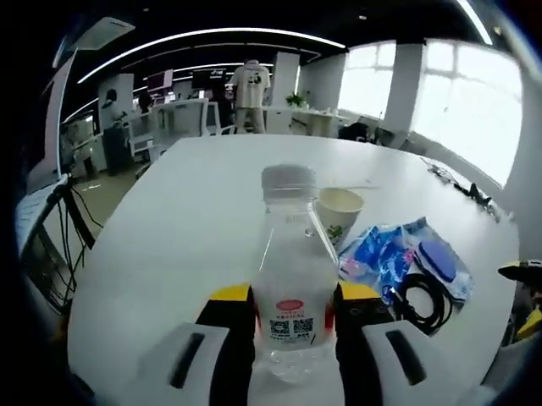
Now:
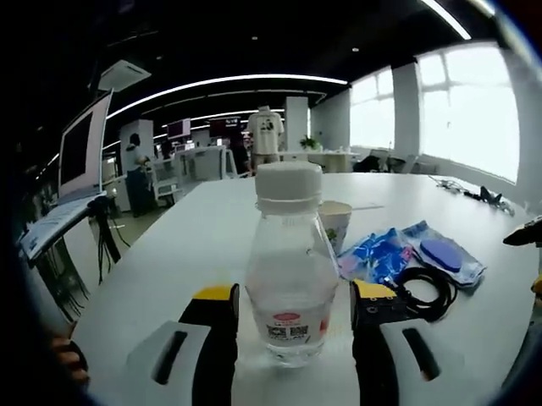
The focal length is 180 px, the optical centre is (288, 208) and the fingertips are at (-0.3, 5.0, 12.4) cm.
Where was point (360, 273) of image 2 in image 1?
[367, 280]
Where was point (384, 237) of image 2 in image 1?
[390, 236]
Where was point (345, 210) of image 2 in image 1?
[355, 206]
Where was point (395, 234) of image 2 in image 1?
[401, 234]
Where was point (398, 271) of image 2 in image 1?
[401, 278]
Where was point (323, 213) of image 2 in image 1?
[324, 206]
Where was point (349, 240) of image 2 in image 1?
[351, 235]
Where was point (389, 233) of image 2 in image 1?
[394, 233]
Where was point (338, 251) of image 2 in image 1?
[339, 247]
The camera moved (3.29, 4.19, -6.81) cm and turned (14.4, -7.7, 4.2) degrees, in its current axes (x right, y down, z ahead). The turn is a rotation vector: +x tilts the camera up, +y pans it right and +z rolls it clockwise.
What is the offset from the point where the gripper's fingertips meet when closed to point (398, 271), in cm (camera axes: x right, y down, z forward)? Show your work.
In image 1: (401, 278)
Lens distortion: too large to triangulate
Estimated depth ≈ 22.9 cm
Right of the camera ≈ 17.0 cm
Down from the camera ≈ 9.6 cm
From the fingertips = (right, down, depth) − fingertips = (17.0, 9.6, 22.9) − (-0.3, 5.0, 12.4) = (17.3, 4.6, 10.5) cm
Between the fingers? no
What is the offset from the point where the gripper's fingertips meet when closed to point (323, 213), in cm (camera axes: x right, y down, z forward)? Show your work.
In image 1: (324, 206)
Lens distortion: small
With the camera's turn undone = (324, 206) rotated by (-14.4, 7.7, -4.2) degrees = (353, 249)
Shift in y = 249 − 213 = 36 px
Pixels from centre = 249 − 208 = 41 px
Depth = (focal length × move down − pixels from centre × move ahead) ÷ shift = (180 × 4.19 − 41 × (-6.81)) ÷ 36 = (754.2 − (-279.21)) ÷ 36 = 1033.41 ÷ 36 = 28.7 cm
Right of the camera = (x − centre x) × depth ÷ focal length = (323 − 288) × 28.7 ÷ 180 = 5.6 cm
Down from the camera = (y − centre y) × depth ÷ focal length = (213 − 208) × 28.7 ÷ 180 = 0.8 cm
From the fingertips = (right, down, depth) − fingertips = (5.6, 0.8, 28.7) − (-0.3, 5.0, 12.4) = (5.9, -4.2, 16.3) cm
Between the fingers? no
